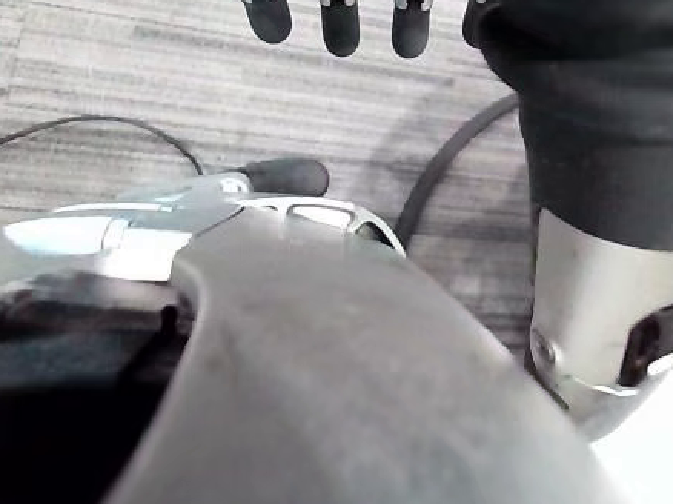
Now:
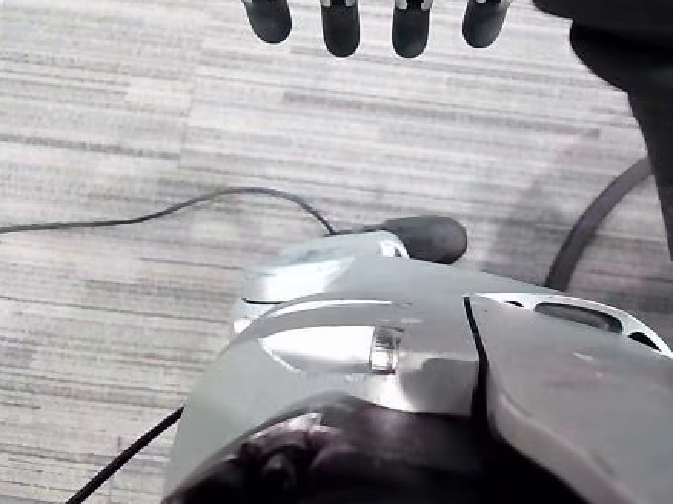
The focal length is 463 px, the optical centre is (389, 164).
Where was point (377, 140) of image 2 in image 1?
[239, 82]
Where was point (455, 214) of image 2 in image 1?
[319, 156]
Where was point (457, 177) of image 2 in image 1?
[321, 121]
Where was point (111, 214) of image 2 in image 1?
out of view
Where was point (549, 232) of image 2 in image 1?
[404, 173]
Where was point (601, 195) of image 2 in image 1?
[452, 139]
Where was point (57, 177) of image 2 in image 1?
out of view
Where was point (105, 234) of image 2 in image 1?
out of view
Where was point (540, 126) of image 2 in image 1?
[400, 74]
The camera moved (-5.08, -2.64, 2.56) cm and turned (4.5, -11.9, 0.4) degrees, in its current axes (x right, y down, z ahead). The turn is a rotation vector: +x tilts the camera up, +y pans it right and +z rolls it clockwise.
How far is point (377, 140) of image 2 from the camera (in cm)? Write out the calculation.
In image 1: (239, 82)
Lens distortion: small
Corrected for the turn = (239, 82) rotated by (-4.5, 11.9, -0.4) degrees = (341, 123)
Shift in x = 341 - 377 = -36 px
Pixels from centre = 341 - 389 = -48 px
Depth = (focal length * move right - pixels from centre * move ahead) / shift = (463 * (-5.08) - (-48) * 2.56) / (-36) = (-2352.04 - (-122.88)) / (-36) = -2229.16 / (-36) = 61.9 cm
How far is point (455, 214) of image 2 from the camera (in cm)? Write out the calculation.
In image 1: (319, 156)
Lens distortion: small
Corrected for the turn = (319, 156) rotated by (-4.5, 11.9, -0.4) degrees = (416, 193)
Shift in x = 416 - 455 = -39 px
Pixels from centre = 416 - 389 = 27 px
Depth = (focal length * move right - pixels from centre * move ahead) / shift = (463 * (-5.08) - 27 * 2.56) / (-39) = (-2352.04 - 69.12) / (-39) = -2421.16 / (-39) = 62.1 cm
